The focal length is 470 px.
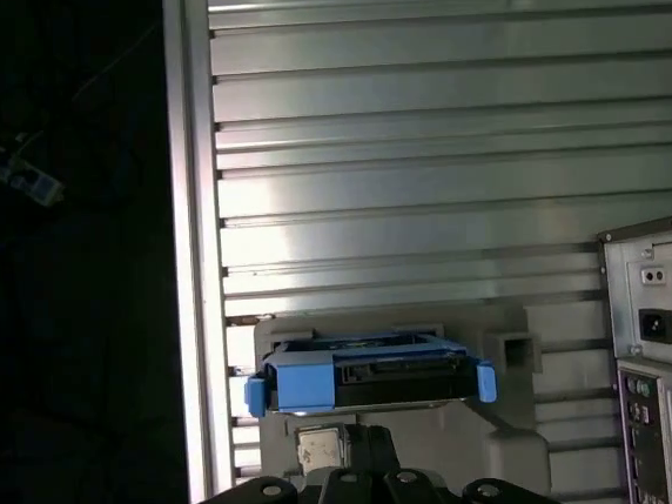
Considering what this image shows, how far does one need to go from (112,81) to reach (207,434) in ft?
3.806

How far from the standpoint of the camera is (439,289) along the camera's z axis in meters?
0.376

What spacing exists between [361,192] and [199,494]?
272mm

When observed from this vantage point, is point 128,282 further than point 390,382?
Yes

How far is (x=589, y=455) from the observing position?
14.38 inches

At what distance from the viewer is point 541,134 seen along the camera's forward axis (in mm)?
389

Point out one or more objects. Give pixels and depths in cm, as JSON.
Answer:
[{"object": "grey holder", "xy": [511, 451], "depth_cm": 22.3}, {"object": "small square chip", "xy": [318, 445], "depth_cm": 34.2}, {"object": "disk", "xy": [370, 374], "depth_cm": 21.7}]

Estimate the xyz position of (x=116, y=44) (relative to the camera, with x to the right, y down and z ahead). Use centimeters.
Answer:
(-58.3, -55.3, 124.2)

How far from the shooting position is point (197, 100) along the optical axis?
383 mm

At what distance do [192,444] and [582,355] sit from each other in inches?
12.64

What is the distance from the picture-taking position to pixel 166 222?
120.4cm

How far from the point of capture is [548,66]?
39.4 centimetres

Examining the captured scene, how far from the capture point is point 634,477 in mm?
344

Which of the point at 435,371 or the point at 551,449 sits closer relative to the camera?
the point at 435,371

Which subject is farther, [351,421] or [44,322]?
[44,322]

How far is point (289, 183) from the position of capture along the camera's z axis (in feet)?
1.249

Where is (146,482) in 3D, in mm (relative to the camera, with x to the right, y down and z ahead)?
(-482, 585, 1150)

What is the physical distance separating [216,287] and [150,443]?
98.3 cm
